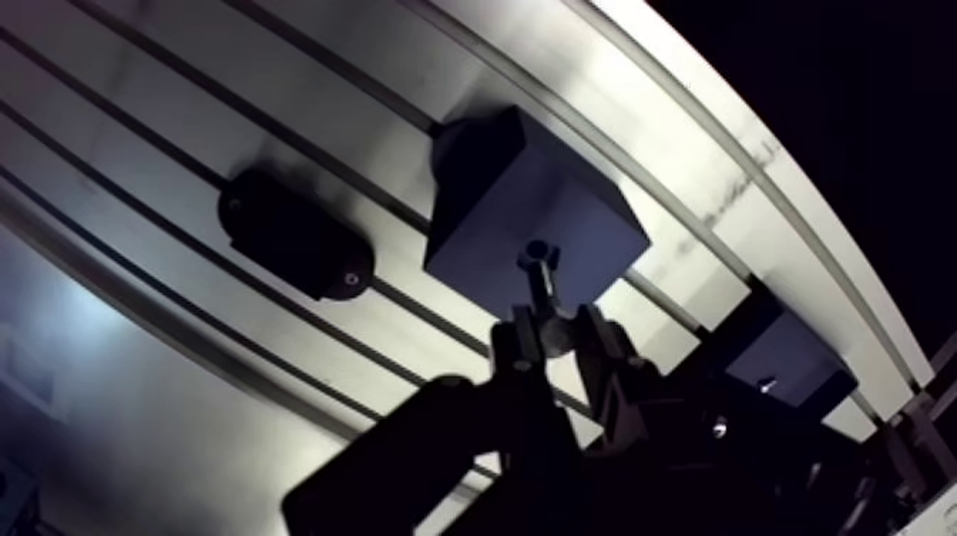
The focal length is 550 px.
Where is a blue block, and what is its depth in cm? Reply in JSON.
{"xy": [492, 200], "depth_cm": 22.7}
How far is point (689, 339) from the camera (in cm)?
34.7
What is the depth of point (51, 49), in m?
0.254
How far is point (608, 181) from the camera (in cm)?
28.0
